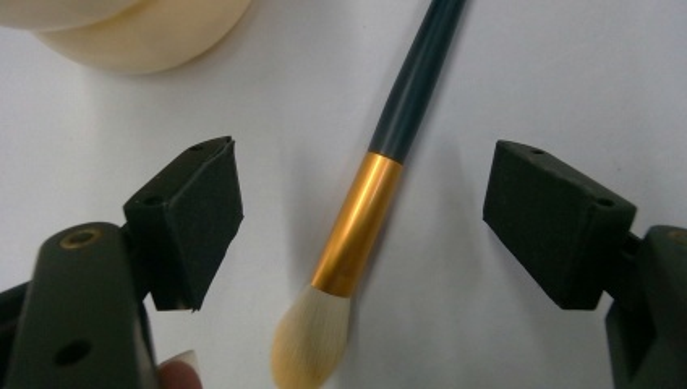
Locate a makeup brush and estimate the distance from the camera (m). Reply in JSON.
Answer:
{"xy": [357, 235], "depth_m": 0.111}

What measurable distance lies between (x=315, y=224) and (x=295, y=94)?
0.05m

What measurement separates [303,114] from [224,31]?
4.1 cm

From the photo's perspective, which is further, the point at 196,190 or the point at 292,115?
the point at 292,115

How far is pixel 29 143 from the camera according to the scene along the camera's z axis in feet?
0.50

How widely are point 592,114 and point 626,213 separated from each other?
56 millimetres

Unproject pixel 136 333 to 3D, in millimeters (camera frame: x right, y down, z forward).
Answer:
(-30, 20, 51)

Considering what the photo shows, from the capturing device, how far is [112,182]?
0.471 ft

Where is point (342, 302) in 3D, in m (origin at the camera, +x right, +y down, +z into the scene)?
(0.000, 0.034, 0.113)

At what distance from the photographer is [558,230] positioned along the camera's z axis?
2.97 inches

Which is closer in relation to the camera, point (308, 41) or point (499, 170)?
point (499, 170)

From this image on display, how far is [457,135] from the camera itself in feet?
0.38

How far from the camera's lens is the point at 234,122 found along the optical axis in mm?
134

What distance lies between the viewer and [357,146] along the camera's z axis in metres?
0.12

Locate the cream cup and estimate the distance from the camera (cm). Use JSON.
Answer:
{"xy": [138, 33], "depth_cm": 10.9}

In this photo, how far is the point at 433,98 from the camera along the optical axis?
119 mm

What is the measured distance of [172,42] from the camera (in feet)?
0.38

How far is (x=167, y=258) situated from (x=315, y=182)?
2.46 inches

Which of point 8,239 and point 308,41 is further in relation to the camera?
point 8,239
